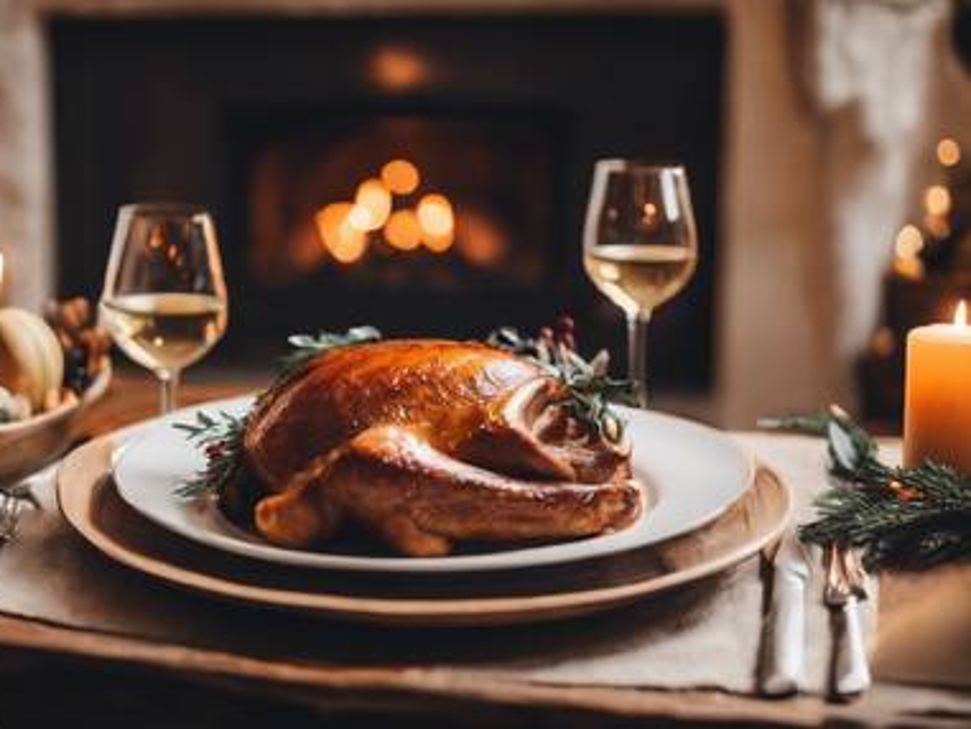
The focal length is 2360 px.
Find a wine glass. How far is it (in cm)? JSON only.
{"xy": [640, 245], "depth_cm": 139.7}
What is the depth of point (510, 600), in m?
1.04
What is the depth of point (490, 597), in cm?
104.7
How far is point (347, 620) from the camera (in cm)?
102.7
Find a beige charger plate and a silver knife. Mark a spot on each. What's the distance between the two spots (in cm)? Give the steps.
Beige charger plate: pixel (411, 590), depth: about 105.0 cm
Silver knife: pixel (786, 620), depth: about 105.2 cm
Offset in the image plane: about 16.7 cm
Depth offset = 105.2 - 105.0 = 0.2 cm
Straight-line distance = sqrt(offset in the image plane^2 + depth offset^2) = sqrt(16.7^2 + 0.2^2) = 16.7 cm
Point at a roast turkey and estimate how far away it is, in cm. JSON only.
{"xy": [429, 452], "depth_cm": 108.2}
